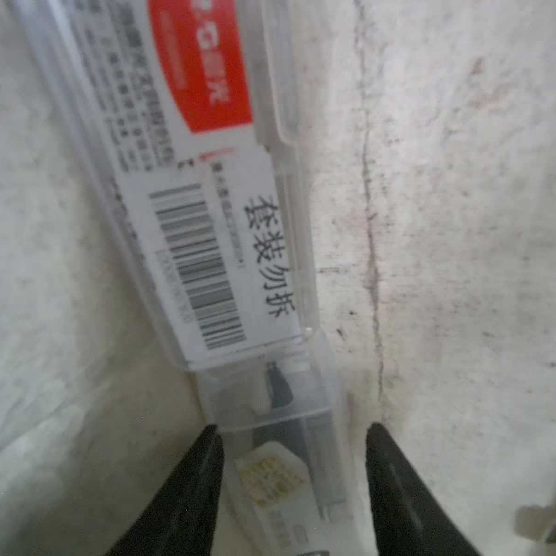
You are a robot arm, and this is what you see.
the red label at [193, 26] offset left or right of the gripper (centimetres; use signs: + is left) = +1.8
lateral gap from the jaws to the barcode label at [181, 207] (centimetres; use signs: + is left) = +2.4
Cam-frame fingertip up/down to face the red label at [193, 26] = up
